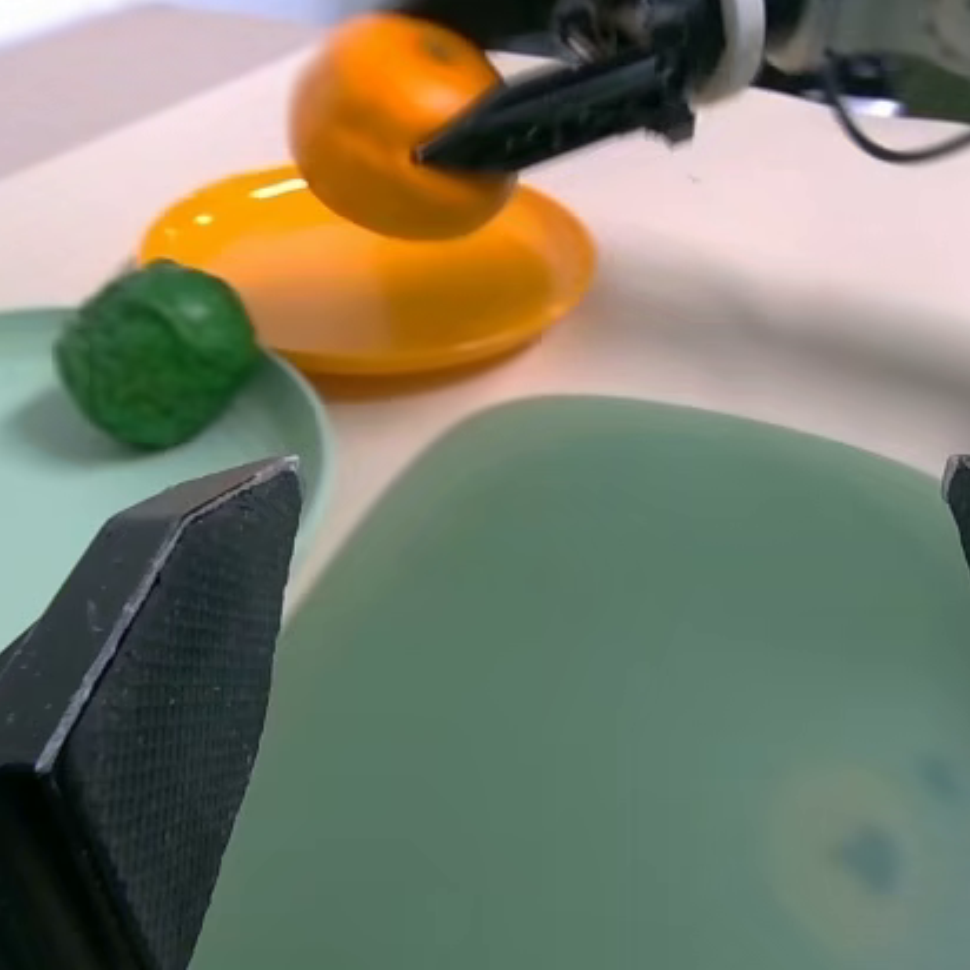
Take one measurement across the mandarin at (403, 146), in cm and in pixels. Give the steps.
Real size ~ 7.0 cm
Endpoints: (403, 17), (403, 238)
Size in pixels = 238 - 17 = 221 px
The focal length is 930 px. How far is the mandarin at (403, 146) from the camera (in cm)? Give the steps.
Distance from the camera = focal length * real size / size in pixels = 930 * 7.0 / 221 = 29.5 cm
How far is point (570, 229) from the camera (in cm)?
43.4
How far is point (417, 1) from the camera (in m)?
0.311
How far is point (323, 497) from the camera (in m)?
0.273
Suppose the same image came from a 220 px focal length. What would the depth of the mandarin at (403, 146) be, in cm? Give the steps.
Distance from the camera = focal length * real size / size in pixels = 220 * 7.0 / 221 = 7.0 cm
